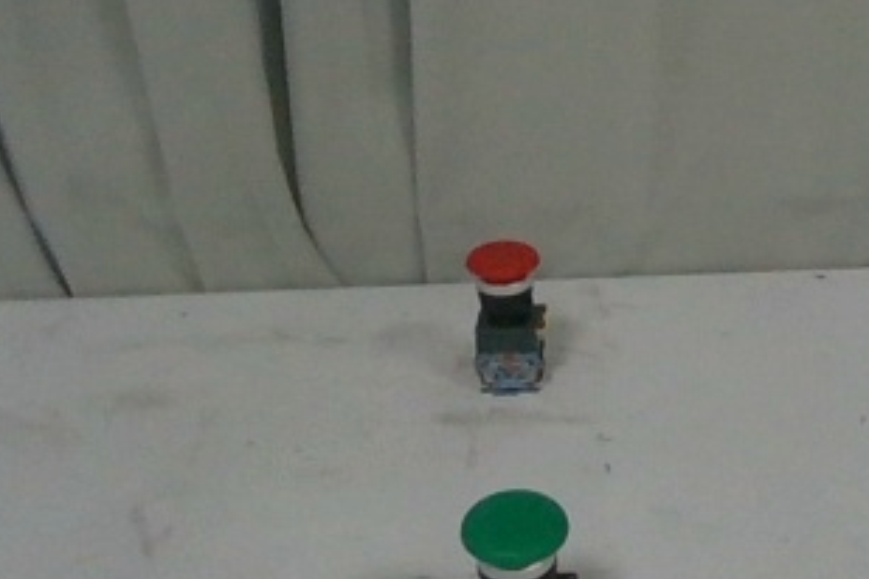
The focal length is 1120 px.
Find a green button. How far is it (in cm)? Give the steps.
Location: (516, 529)
Edge pixels: (462, 529), (566, 529)
Size in pixels = 566 - 462 = 104 px
Actual size ≈ 3.6 cm
Distance = focal length * actual size / size in pixels = 1120 * 3.6 / 104 = 38.8 cm
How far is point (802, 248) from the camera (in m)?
0.705
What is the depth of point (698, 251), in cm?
70.3
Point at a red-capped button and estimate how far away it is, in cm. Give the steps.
Location: (496, 262)
Edge pixels: (468, 262), (538, 262)
Size in pixels = 538 - 468 = 70 px
Actual size ≈ 3.6 cm
Distance = focal length * actual size / size in pixels = 1120 * 3.6 / 70 = 57.6 cm
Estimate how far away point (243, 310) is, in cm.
69.3
